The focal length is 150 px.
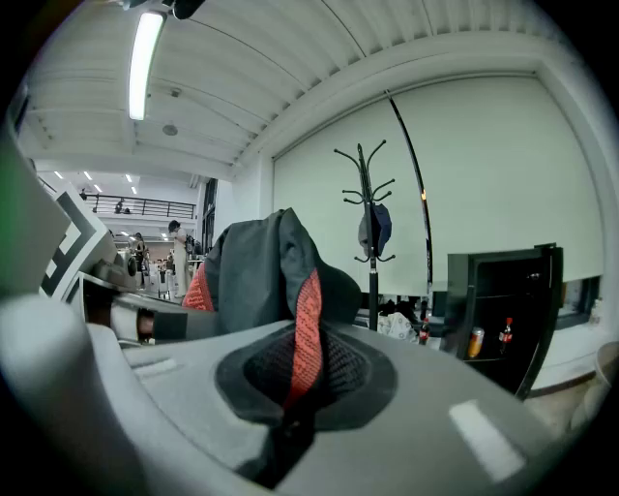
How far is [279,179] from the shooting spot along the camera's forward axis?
1.945 meters

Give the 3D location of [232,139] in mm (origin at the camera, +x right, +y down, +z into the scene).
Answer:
(-1265, -1750, 1891)

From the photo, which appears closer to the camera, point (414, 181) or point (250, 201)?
point (414, 181)

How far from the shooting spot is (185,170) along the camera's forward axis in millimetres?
2006

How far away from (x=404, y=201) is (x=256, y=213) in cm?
170.1

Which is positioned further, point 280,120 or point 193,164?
point 193,164

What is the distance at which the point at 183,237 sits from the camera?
2.455m

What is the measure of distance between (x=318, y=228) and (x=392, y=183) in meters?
0.784

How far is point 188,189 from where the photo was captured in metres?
5.800

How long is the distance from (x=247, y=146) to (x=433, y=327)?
3393mm

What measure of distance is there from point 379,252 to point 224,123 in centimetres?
254.3

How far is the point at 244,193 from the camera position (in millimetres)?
2222

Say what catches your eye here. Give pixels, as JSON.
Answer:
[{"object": "black cabinet", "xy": [504, 310]}]

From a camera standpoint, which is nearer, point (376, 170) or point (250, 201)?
point (376, 170)

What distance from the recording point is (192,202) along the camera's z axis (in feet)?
19.531

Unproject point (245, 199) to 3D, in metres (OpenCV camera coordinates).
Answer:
(-1.049, -0.765, 2.172)

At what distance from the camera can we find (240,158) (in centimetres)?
224.1

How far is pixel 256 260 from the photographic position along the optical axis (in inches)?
4.55
